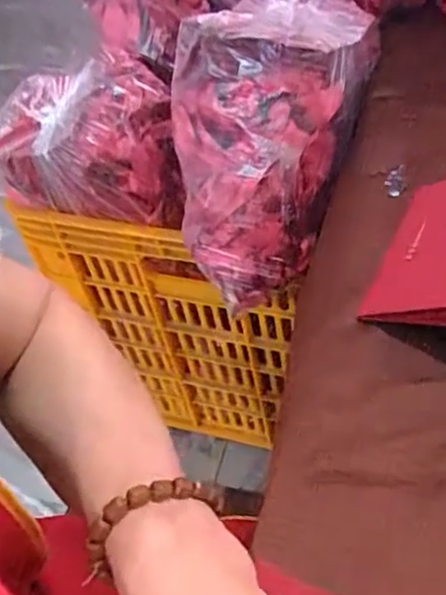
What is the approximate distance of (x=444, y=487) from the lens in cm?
32.2

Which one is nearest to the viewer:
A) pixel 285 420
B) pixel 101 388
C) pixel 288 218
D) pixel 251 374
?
pixel 101 388

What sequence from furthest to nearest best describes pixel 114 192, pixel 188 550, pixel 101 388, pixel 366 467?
pixel 114 192
pixel 366 467
pixel 101 388
pixel 188 550

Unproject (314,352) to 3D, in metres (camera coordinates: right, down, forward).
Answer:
(0.059, 0.035, 0.402)

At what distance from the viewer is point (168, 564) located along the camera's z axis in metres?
0.236

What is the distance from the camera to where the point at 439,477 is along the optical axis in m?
0.325

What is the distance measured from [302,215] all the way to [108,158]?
215 millimetres

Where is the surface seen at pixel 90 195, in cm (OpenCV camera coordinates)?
(-13.9, -10.8, 68.1)

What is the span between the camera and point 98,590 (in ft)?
1.152

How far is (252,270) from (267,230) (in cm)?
4.8

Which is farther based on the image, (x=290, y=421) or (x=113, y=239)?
(x=113, y=239)

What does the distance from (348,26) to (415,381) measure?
13.85 inches

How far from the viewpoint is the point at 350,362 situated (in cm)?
38.8

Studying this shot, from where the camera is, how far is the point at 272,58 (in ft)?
1.744

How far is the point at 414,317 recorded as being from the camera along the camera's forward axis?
1.248 feet

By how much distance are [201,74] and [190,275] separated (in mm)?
247

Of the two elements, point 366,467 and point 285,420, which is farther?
point 285,420

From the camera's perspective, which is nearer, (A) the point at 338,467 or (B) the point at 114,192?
(A) the point at 338,467

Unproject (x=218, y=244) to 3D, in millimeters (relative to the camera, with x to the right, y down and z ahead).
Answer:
(-4, -51, 605)

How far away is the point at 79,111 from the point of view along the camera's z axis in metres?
0.658

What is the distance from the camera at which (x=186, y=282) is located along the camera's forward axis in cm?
73.6

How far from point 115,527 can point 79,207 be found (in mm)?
509

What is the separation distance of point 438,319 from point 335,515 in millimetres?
131
